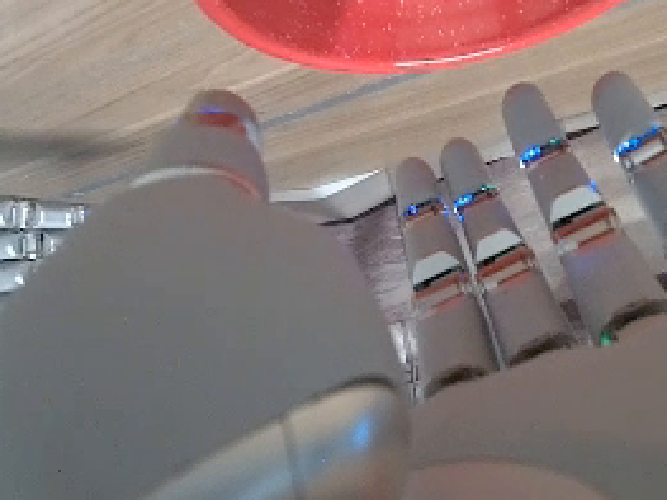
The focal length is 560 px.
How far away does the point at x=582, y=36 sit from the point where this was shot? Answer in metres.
0.365 m

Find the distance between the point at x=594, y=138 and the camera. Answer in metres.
0.568 m

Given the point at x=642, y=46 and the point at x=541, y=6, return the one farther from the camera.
the point at x=642, y=46

